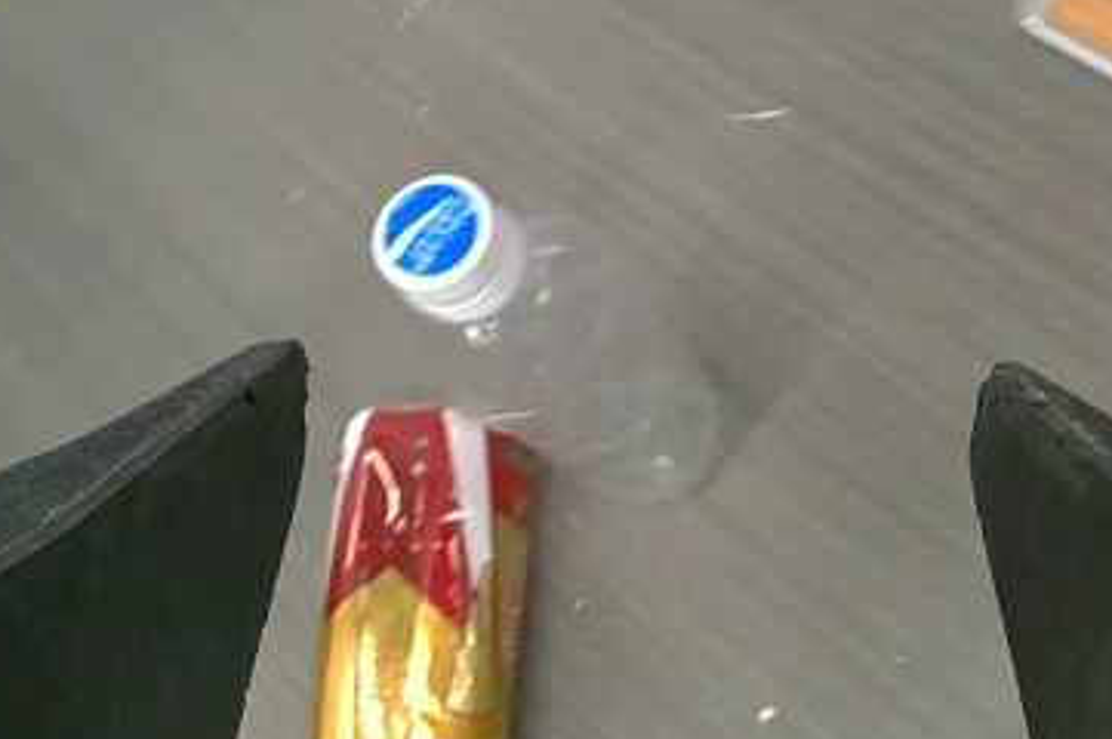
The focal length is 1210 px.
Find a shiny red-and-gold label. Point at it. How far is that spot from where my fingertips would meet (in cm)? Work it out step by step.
Where the fingertips would meet: pixel (631, 378), depth: about 14.9 cm
Shiny red-and-gold label: pixel (435, 497), depth: about 41.8 cm
Ahead = object depth - fingertip depth = 41.8 - 14.9 = 26.9 cm
Right of the fingertips: about -7.3 cm
Down from the fingertips: about 7.4 cm
Total distance = sqrt(ahead^2 + right^2 + down^2) = sqrt(26.9^2 + (-7.3)^2 + 7.4^2) = 28.8 cm
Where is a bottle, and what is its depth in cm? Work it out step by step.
Pixel: (577, 371)
Edges: (490, 420), (611, 249)
Apparent size = sqrt((611 - 490)^2 + (420 - 249)^2) = 209 px
Real size: about 5.8 cm
Distance from the camera = focal length * real size / apparent size = 1210 * 5.8 / 209 = 33.6 cm
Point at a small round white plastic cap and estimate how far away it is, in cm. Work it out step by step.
Pixel: (448, 250)
Edges: (392, 201), (508, 299)
Apparent size = sqrt((508 - 392)^2 + (299 - 201)^2) = 152 px
Real size: about 3.6 cm
Distance from the camera = focal length * real size / apparent size = 1210 * 3.6 / 152 = 28.7 cm
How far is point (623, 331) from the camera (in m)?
0.34
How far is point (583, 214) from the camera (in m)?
0.52
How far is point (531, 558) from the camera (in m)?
0.47
